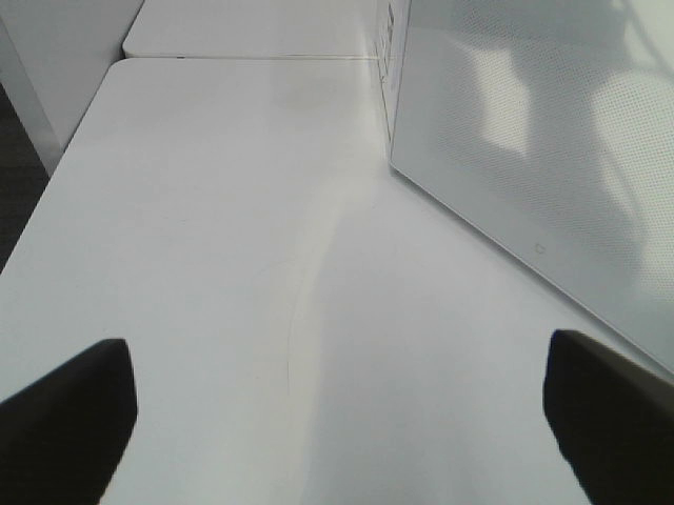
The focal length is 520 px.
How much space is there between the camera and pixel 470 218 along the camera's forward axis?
485mm

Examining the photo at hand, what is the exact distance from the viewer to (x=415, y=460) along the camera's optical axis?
35.6 centimetres

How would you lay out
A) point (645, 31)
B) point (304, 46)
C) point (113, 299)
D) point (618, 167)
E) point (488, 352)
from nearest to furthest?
point (645, 31) → point (618, 167) → point (488, 352) → point (113, 299) → point (304, 46)

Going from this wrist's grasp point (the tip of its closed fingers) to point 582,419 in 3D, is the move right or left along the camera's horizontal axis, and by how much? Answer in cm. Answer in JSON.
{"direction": "right", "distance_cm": 5.0}

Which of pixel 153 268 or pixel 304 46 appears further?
pixel 304 46

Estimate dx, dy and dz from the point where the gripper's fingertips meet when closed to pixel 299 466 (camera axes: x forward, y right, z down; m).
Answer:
(0.232, -0.024, 0.128)

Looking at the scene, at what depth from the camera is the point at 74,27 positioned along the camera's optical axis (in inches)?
24.28

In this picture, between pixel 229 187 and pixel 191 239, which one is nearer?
pixel 191 239

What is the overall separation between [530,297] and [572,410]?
0.363 m

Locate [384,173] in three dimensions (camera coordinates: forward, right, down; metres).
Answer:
(0.565, 0.054, -0.062)

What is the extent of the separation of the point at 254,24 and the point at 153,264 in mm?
476

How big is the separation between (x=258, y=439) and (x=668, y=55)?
34.5 centimetres

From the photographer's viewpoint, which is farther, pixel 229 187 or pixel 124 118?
pixel 124 118

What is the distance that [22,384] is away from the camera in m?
0.392

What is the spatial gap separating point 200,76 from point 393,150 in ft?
1.008

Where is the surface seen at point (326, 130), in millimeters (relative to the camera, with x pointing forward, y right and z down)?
(616, -10, -117)

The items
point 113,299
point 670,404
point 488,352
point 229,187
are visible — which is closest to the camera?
point 670,404

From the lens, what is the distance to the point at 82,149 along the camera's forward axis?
23.18 inches

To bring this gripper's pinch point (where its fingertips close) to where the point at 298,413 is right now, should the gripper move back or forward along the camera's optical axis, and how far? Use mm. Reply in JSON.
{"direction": "forward", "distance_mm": 257}

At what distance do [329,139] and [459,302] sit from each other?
0.843 feet

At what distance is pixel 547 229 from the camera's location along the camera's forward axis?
40.6cm

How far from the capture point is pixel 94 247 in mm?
487

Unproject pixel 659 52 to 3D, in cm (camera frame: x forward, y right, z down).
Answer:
(28.5, 17.6, -9.7)

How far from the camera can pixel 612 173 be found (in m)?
0.339

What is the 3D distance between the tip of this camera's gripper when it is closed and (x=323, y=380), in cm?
28.8

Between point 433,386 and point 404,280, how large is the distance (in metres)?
0.102

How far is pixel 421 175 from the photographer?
0.523 m
